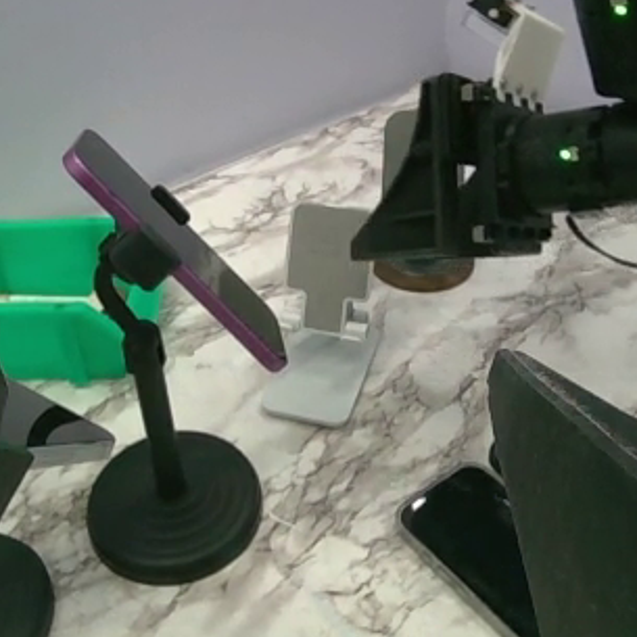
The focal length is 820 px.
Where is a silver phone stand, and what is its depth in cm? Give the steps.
Location: (333, 345)
Endpoints: (312, 422), (346, 210)
Apparent size = sqrt((346 - 312)^2 + (422 - 210)^2) = 215 px
Real size: about 15.4 cm
Distance from the camera = focal length * real size / apparent size = 820 * 15.4 / 215 = 58.7 cm
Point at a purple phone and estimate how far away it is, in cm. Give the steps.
Location: (97, 168)
Endpoints: (73, 143), (284, 354)
Apparent size = sqrt((284 - 73)^2 + (354 - 143)^2) = 298 px
Real size: about 14.4 cm
Distance from the camera = focal length * real size / apparent size = 820 * 14.4 / 298 = 39.6 cm
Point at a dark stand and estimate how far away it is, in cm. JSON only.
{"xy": [176, 502], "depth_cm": 51.3}
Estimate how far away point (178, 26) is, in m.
0.800
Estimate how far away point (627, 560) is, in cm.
9.1
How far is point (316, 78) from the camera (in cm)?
94.4
